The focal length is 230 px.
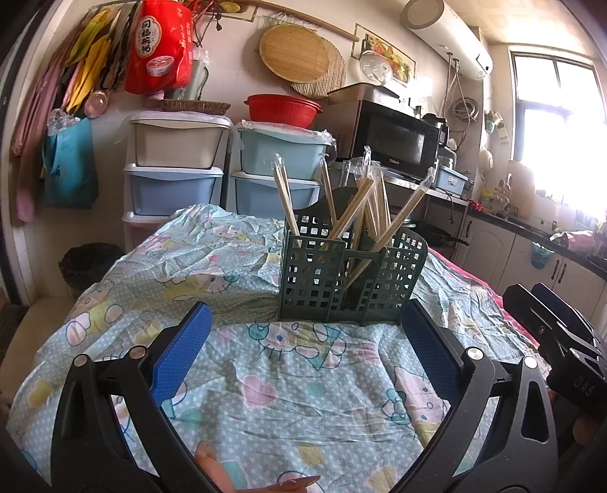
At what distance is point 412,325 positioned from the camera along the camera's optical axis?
0.095 meters

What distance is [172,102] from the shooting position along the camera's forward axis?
1.876ft

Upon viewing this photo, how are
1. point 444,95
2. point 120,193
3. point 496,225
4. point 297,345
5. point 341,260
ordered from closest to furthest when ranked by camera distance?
point 297,345 < point 341,260 < point 120,193 < point 496,225 < point 444,95

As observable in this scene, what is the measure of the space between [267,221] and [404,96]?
137.4 centimetres

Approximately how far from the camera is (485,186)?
1.570 metres

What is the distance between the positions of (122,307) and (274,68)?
3.567 ft

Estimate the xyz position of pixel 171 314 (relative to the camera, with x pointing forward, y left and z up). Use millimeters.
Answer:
(225, 148, -82)

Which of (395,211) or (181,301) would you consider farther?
(395,211)

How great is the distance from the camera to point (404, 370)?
0.202 metres

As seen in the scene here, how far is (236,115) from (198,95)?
0.678 feet

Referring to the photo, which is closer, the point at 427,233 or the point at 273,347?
the point at 273,347

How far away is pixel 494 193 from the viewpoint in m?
1.451

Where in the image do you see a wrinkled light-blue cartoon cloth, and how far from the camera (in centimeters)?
(285, 379), 18.2 centimeters

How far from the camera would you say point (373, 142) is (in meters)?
0.831

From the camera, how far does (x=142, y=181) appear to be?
23.03 inches

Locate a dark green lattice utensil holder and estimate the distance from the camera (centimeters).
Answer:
[351, 281], 26.6 centimeters

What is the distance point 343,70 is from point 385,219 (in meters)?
1.174

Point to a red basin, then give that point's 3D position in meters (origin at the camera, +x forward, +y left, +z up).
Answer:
(283, 110), at (0.715, 0.068, 0.452)

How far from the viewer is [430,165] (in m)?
0.871

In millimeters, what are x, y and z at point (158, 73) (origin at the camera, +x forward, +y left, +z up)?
(561, 525, 611)

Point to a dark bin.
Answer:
(89, 262)
